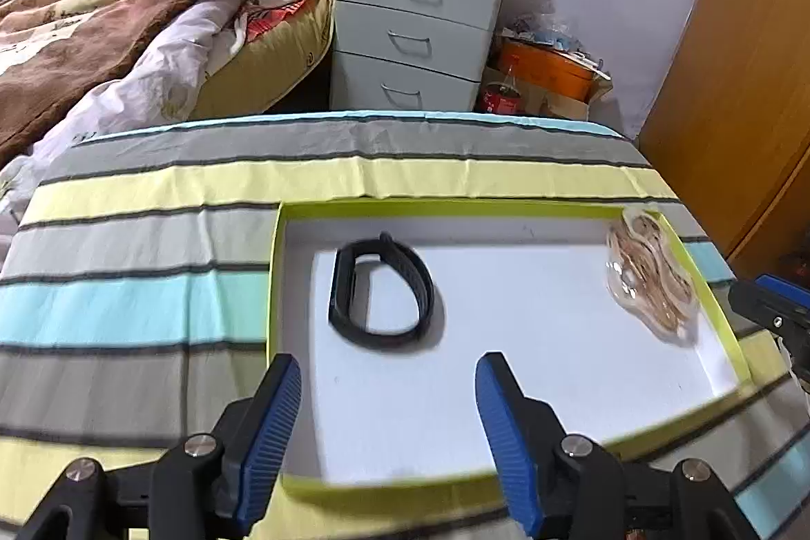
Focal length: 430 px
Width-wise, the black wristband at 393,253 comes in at 52 millimeters.
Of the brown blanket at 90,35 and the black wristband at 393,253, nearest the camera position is the black wristband.
